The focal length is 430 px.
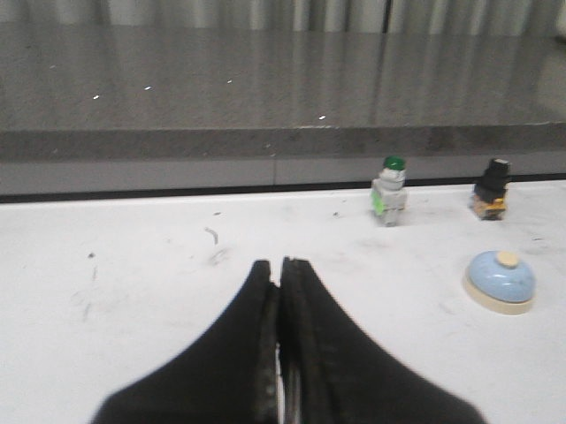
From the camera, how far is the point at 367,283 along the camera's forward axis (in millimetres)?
430

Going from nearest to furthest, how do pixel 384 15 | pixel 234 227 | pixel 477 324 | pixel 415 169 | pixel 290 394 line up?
pixel 290 394
pixel 477 324
pixel 234 227
pixel 415 169
pixel 384 15

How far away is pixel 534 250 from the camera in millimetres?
493

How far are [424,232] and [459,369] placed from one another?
19.1 centimetres

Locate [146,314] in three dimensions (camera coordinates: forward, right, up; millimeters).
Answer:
(381, -120, -106)

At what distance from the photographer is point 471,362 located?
1.161ft

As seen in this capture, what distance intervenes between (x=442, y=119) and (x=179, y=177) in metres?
0.352

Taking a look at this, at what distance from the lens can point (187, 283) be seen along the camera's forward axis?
417 millimetres

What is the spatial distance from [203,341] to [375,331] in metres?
0.328

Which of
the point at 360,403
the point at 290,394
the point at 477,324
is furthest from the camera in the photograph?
the point at 477,324

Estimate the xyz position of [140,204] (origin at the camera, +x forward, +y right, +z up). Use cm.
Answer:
(53.3, -17.6, -1.5)

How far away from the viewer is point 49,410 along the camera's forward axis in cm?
30.1

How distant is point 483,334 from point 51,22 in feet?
3.565

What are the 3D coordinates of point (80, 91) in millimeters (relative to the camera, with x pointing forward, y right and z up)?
(596, -278, 138)

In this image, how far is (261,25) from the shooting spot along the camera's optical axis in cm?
108.7

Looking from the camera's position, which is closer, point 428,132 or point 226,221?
point 226,221

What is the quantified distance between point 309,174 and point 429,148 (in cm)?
16.0

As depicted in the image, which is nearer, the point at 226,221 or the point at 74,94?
the point at 226,221

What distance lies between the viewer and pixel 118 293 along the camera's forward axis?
1.314 ft

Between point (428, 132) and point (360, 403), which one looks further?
point (428, 132)

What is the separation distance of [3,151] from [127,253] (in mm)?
190

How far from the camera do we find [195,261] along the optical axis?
1.461 ft

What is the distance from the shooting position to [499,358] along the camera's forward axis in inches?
14.11
